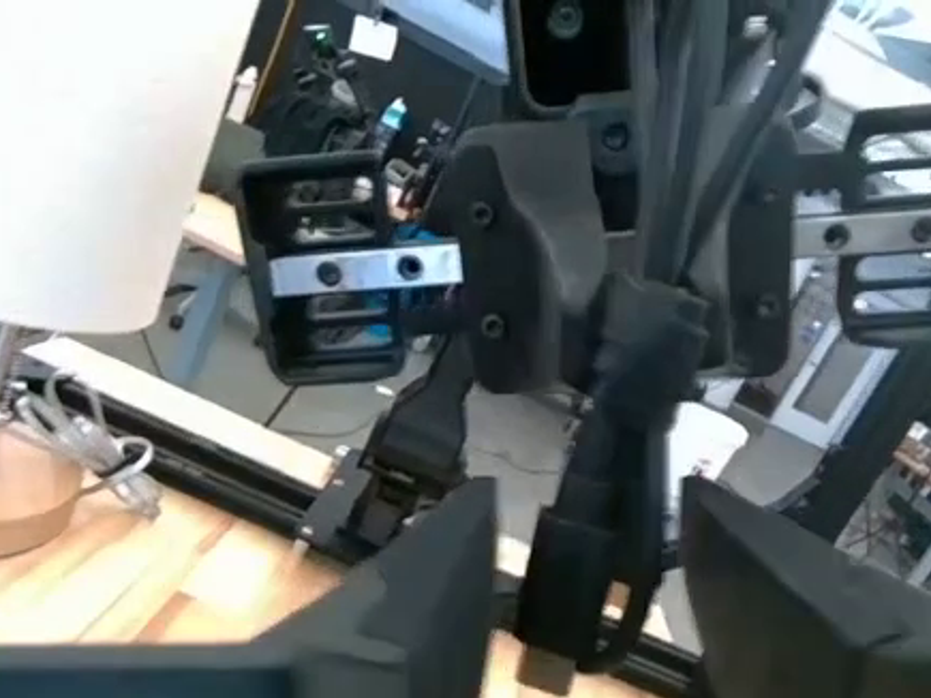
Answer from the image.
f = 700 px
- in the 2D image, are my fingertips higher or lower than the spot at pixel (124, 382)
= lower
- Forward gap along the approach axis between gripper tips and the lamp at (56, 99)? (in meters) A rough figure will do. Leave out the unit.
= 0.29
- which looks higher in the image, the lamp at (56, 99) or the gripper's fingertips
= the lamp at (56, 99)
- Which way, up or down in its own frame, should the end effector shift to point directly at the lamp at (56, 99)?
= up
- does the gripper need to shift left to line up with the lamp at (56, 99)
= yes
